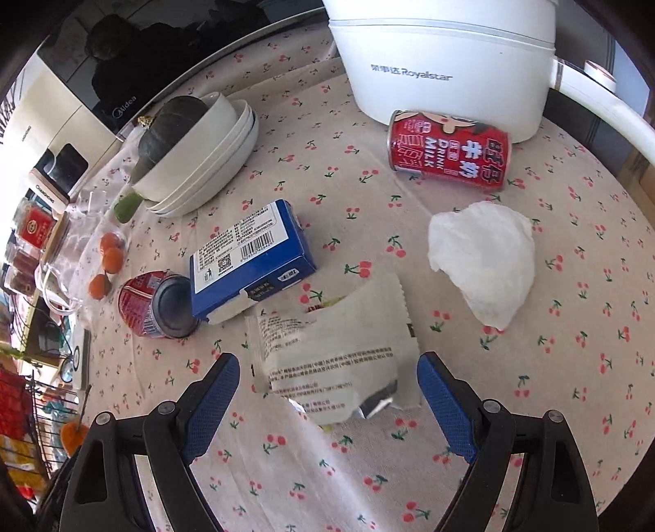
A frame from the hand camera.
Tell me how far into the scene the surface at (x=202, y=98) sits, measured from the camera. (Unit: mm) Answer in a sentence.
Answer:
The depth of the surface at (x=202, y=98) is 210 millimeters.
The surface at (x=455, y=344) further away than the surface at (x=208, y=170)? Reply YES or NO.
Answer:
NO
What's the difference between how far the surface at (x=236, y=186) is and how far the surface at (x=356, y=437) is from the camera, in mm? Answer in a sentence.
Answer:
The extra depth of the surface at (x=236, y=186) over the surface at (x=356, y=437) is 113 millimeters.
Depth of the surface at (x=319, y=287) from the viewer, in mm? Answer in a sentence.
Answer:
Judging by eye, the surface at (x=319, y=287) is 163 millimeters from the camera.
